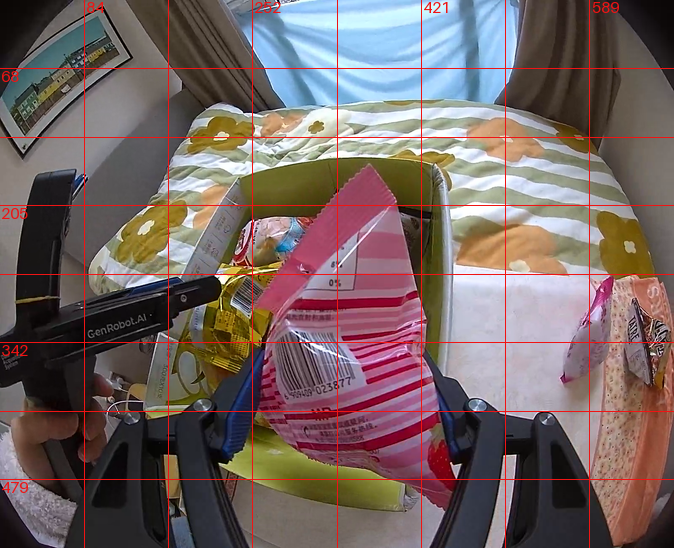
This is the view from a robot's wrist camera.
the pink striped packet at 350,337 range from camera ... 91 mm
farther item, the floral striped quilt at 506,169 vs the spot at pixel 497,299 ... The floral striped quilt at 506,169
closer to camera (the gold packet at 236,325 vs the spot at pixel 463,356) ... The gold packet at 236,325
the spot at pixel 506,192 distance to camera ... 540 mm
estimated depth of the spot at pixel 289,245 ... 253 mm
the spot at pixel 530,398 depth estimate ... 208 mm
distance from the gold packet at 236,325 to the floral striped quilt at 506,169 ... 789 mm
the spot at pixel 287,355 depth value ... 90 mm
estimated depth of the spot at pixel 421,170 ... 236 mm
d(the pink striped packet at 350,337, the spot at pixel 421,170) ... 216 mm
